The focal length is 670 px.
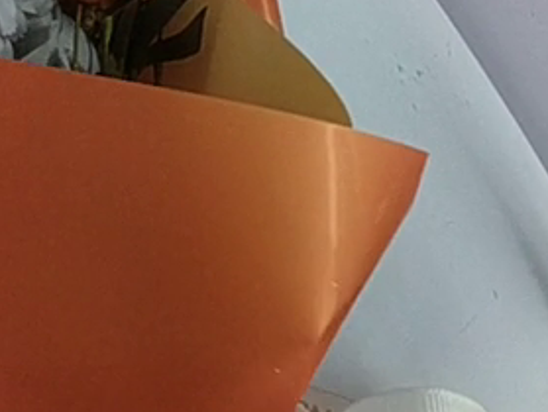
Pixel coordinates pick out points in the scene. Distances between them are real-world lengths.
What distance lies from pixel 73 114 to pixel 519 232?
0.47 m

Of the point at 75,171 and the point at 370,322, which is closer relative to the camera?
the point at 75,171

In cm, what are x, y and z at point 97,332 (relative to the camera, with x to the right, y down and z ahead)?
(-3.4, 2.4, 12.4)

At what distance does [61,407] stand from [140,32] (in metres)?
0.17

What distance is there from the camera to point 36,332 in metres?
0.12

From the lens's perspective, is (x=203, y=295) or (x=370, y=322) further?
(x=370, y=322)

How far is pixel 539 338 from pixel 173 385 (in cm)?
41.9

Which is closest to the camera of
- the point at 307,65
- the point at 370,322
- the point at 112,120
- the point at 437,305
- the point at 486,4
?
the point at 112,120

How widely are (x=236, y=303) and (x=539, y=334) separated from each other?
1.363ft

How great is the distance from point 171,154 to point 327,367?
22.0cm

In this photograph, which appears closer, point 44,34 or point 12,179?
point 12,179

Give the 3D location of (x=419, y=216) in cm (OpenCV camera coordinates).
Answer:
(9.4, 0.7, 42.5)

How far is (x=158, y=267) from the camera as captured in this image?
0.12 m

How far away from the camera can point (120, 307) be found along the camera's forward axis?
0.403ft

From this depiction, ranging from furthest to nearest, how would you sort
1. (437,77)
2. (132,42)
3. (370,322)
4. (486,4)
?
(486,4), (437,77), (370,322), (132,42)

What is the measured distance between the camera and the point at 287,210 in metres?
0.12

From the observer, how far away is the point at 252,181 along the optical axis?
0.12m

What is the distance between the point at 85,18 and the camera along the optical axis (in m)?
0.22

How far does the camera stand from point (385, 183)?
135mm

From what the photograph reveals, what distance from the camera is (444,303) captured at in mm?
404

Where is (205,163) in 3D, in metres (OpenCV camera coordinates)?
(-0.012, -0.007, 0.117)

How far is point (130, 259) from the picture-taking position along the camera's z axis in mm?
121

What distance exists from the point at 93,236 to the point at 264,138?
0.118 ft
